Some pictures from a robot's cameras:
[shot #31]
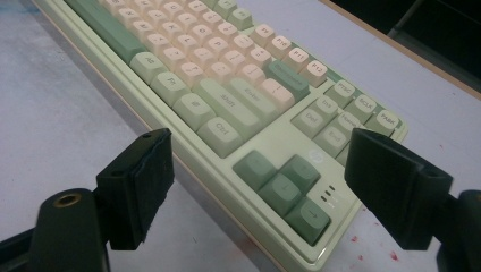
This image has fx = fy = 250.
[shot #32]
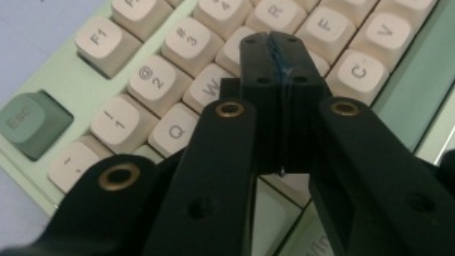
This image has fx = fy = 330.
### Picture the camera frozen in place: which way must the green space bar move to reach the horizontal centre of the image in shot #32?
Left.

